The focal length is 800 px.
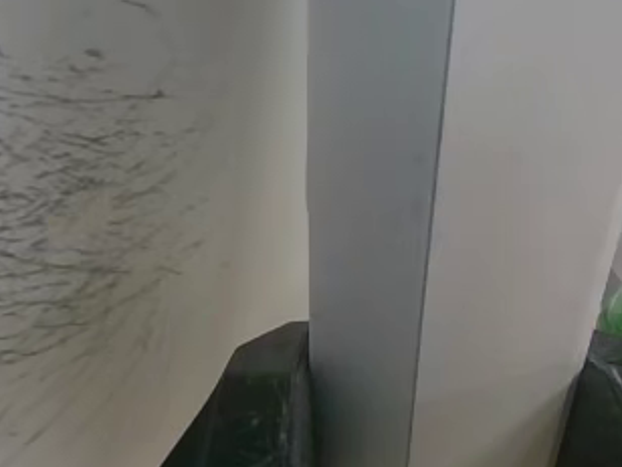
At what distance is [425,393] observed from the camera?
75 mm

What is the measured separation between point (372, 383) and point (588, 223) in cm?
2.5

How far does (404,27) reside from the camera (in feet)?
0.207

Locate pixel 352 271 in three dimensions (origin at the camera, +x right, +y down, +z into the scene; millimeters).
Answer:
(4, 4, 73)

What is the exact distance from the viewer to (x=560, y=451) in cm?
8.1

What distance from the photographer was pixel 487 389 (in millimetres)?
74

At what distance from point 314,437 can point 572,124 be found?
0.040 meters

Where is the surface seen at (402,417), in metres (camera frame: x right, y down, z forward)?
(0.009, 0.018, 0.077)

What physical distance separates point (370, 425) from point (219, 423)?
1.6 cm

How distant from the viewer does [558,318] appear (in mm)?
71

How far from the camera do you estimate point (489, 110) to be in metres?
0.063

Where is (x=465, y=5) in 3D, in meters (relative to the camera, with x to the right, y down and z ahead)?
(0.012, -0.017, 0.061)

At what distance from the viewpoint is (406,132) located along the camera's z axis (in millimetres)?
66

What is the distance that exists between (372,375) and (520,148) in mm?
26

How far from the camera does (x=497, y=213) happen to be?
0.066m

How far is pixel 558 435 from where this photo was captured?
78mm

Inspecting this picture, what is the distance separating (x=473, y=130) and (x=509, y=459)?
0.117 feet
